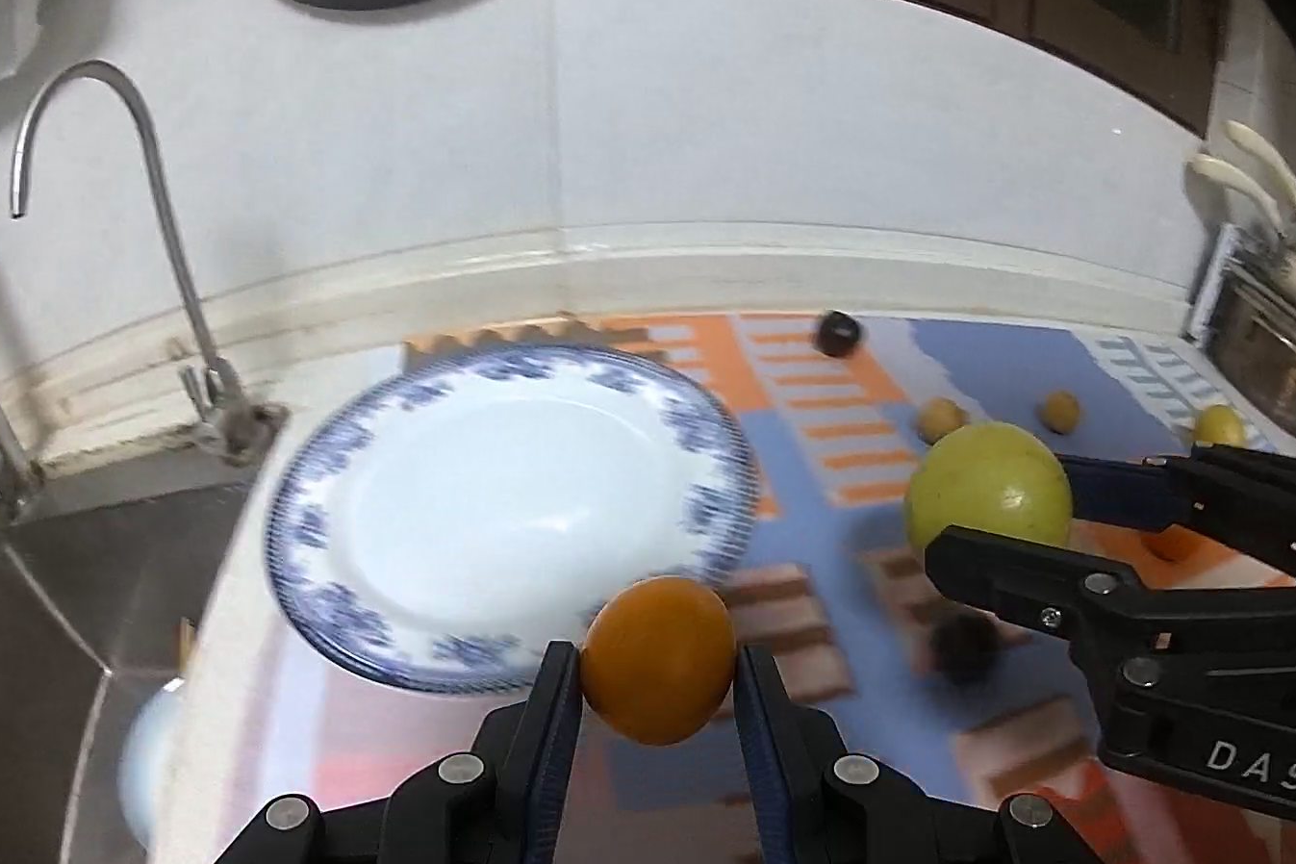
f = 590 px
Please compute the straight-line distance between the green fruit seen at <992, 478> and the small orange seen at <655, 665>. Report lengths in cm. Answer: 9.7cm
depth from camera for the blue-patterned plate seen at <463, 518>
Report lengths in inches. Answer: 9.5in
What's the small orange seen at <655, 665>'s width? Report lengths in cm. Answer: 3.0cm
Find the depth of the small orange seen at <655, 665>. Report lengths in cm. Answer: 11.1cm
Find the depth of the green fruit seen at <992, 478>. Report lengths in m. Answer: 0.134m
